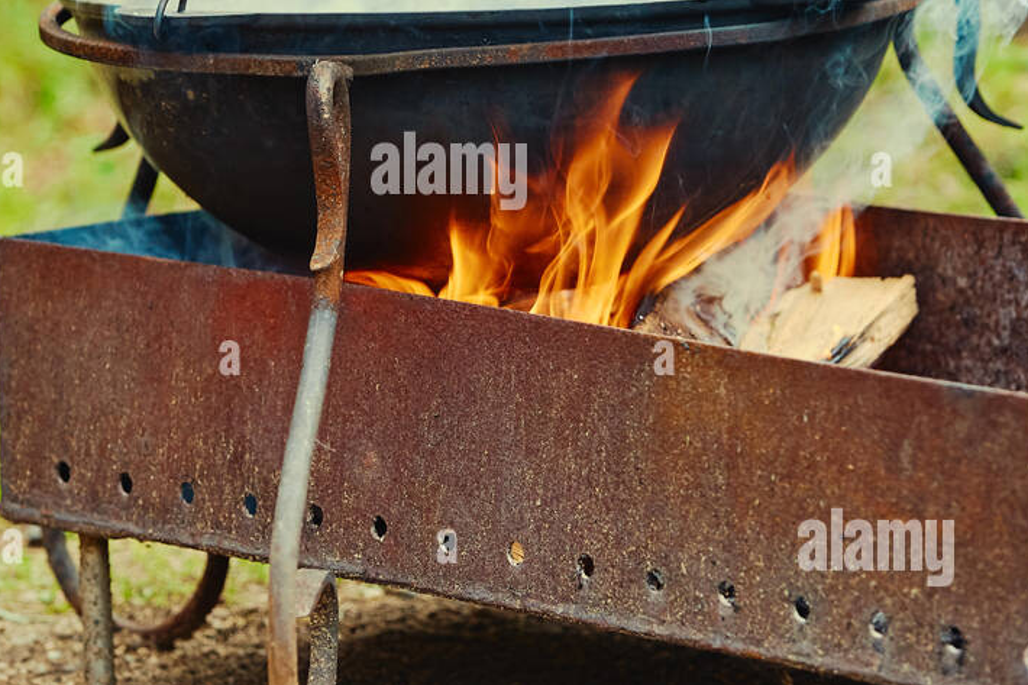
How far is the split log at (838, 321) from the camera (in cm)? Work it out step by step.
Endpoints: (751, 324), (911, 321)
Physical size ≈ 25.3 cm
Apparent size = √((911 - 751)² + (324 - 321)²) = 160 px
Focal length ≈ 1710 px
Depth = focal length · physical size / apparent size = 1710 · 25.3 / 160 = 270.4 cm
